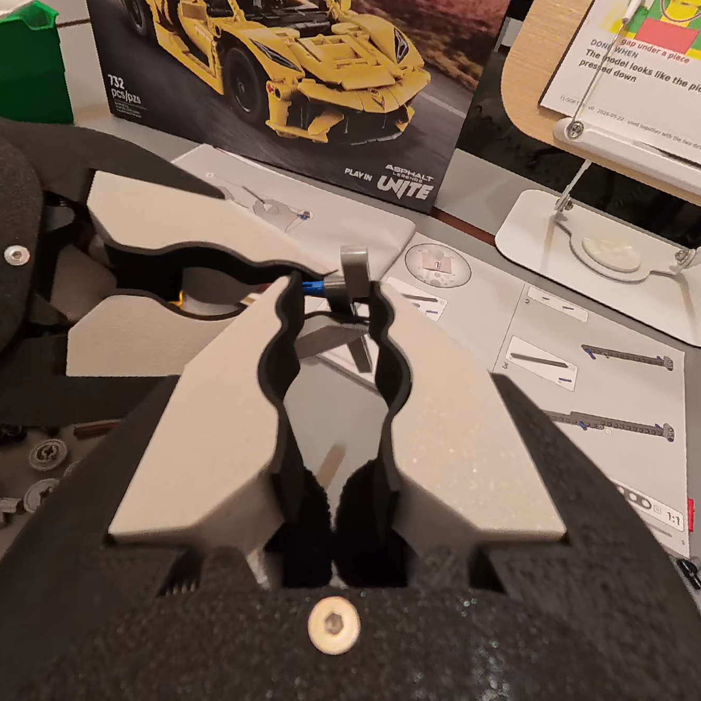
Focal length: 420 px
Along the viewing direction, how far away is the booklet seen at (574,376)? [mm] 345 millimeters
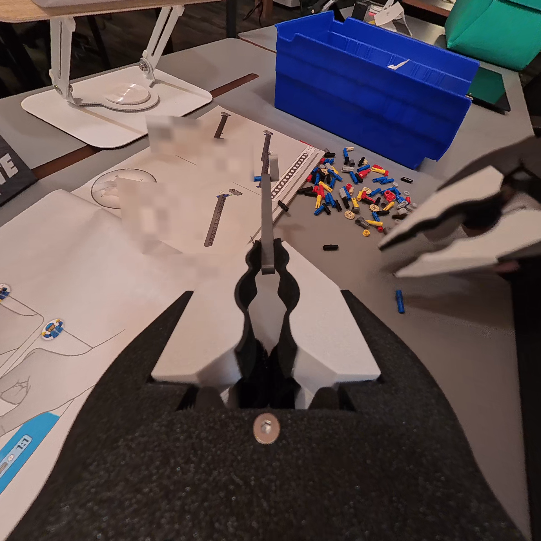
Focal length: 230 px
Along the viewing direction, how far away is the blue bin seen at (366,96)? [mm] 323 millimeters
